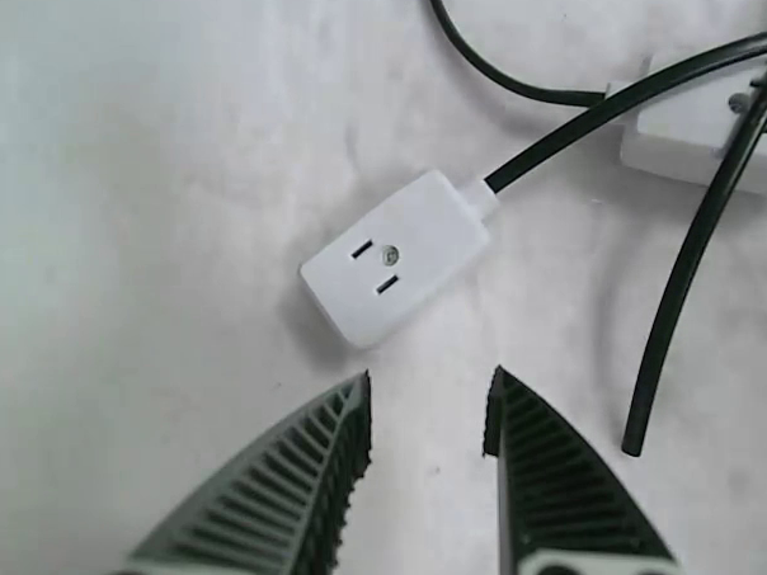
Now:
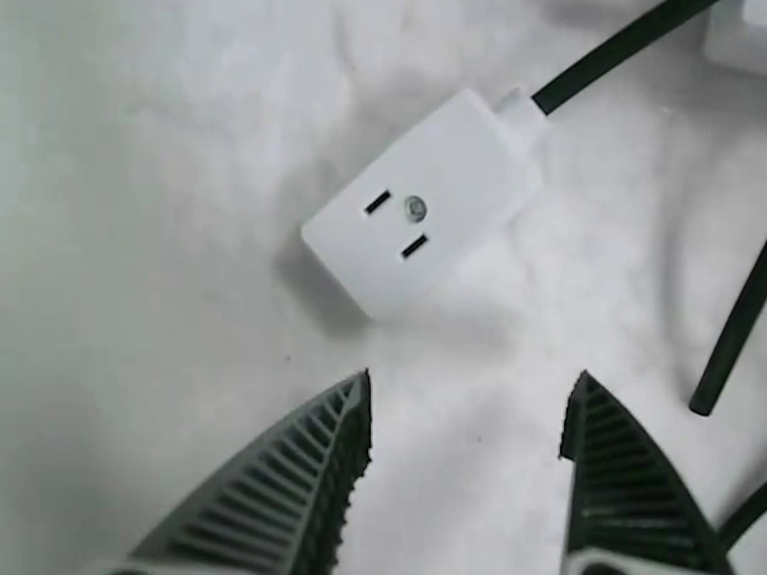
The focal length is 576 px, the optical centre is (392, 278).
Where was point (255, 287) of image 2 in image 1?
[261, 324]
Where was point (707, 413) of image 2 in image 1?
[637, 454]
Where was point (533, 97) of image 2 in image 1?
[486, 179]
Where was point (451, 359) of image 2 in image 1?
[418, 396]
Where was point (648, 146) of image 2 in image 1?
[580, 228]
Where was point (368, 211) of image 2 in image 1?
[354, 256]
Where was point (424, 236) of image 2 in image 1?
[396, 276]
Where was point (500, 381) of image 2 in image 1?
[459, 418]
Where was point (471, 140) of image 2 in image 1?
[436, 206]
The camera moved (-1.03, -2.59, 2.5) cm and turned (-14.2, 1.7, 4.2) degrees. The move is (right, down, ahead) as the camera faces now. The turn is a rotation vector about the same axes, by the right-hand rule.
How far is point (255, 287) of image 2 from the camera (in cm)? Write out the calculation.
Same point in image 1: (261, 324)
Lens distortion: small
Corrected for the turn = (261, 324) rotated by (14.2, -1.7, -4.2) degrees = (240, 191)
Parallax in y = 191 − 287 = -96 px
Pixels from centre = 191 − 278 = -87 px
Depth = (focal length × move down − pixels from centre × move ahead) / parallax = (576 × (-2.59) − (-87) × 2.5) / (-96) = (-1491.84 − (-217.5)) / (-96) = -1274.34 / (-96) = 13.3 cm
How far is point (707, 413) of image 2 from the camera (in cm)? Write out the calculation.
Same point in image 1: (637, 454)
Lens distortion: small
Corrected for the turn = (637, 454) rotated by (14.2, -1.7, -4.2) degrees = (614, 288)
Parallax in y = 288 − 413 = -125 px
Pixels from centre = 288 − 278 = 10 px
Depth = (focal length × move down − pixels from centre × move ahead) / parallax = (576 × (-2.59) − 10 × 2.5) / (-125) = (-1491.84 − 25) / (-125) = -1516.84 / (-125) = 12.1 cm
